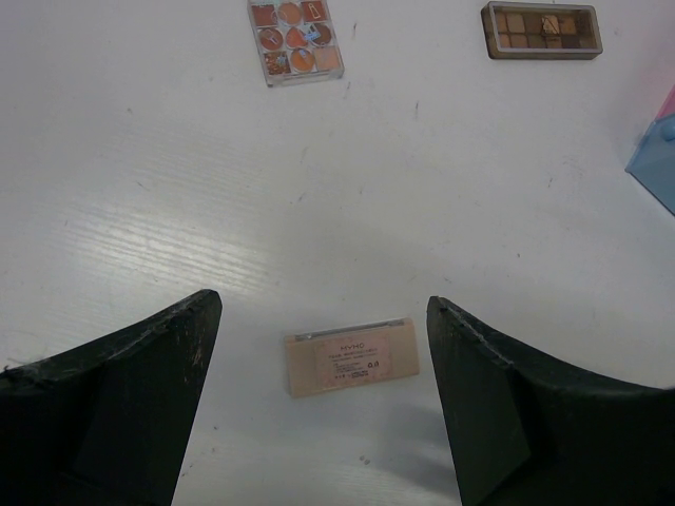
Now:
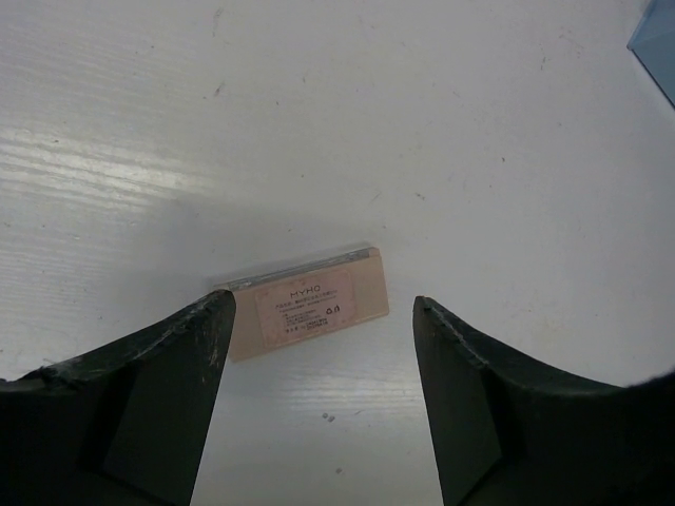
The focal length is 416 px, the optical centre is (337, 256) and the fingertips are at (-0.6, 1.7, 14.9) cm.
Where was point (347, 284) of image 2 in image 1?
[385, 344]
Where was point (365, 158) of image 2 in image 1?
[404, 249]
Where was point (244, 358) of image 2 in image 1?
[302, 396]
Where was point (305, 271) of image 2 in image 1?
[353, 330]
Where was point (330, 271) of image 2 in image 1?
[372, 333]
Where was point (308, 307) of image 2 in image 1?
[354, 359]
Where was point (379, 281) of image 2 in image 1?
[411, 345]
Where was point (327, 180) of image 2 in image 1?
[374, 264]
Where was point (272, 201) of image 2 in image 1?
[332, 277]
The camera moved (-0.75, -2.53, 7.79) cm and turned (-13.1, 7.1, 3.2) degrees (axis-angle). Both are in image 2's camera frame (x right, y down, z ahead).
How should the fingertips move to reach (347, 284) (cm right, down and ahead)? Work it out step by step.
Match in image 1: (385, 344)
Lens distortion: small
With the camera's turn undone = (385, 344) rotated by (13.1, -7.1, -3.2) degrees = (335, 246)
Parallax in y = 246 − 284 = -38 px
Pixels from centre = 246 − 256 = -10 px
Depth = (focal length × move down − pixels from centre × move ahead) ÷ parallax = (416 × (-2.53) − (-10) × 7.79) ÷ (-38) = (-1052.48 − (-77.9)) ÷ (-38) = -974.58 ÷ (-38) = 25.6 cm
Right of the camera = (x − centre x) × depth ÷ focal length = (347 − 337) × 25.6 ÷ 416 = 0.6 cm
Down from the camera = (y − centre y) × depth ÷ focal length = (284 − 256) × 25.6 ÷ 416 = 1.7 cm
Offset = (right, down, depth) − fingertips = (0.6, 1.7, 25.6) − (-0.6, 1.7, 14.9) = (1.2, 0.0, 10.7) cm
Is that point where the fingertips would close? no
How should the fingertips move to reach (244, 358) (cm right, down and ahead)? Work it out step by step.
Match in image 1: (302, 396)
Lens distortion: small
With the camera's turn undone = (302, 396) rotated by (13.1, -7.1, -3.2) degrees = (257, 301)
Parallax in y = 301 − 358 = -57 px
Pixels from centre = 301 − 256 = 45 px
Depth = (focal length × move down − pixels from centre × move ahead) ÷ parallax = (416 × (-2.53) − 45 × 7.79) ÷ (-57) = (-1052.48 − 350.55) ÷ (-57) = -1403.03 ÷ (-57) = 24.6 cm
Right of the camera = (x − centre x) × depth ÷ focal length = (244 − 337) × 24.6 ÷ 416 = -5.5 cm
Down from the camera = (y − centre y) × depth ÷ focal length = (358 − 256) × 24.6 ÷ 416 = 6.0 cm
Offset = (right, down, depth) − fingertips = (-5.5, 6.0, 24.6) − (-0.6, 1.7, 14.9) = (-4.9, 4.3, 9.7) cm
Is that point where the fingertips would close? no
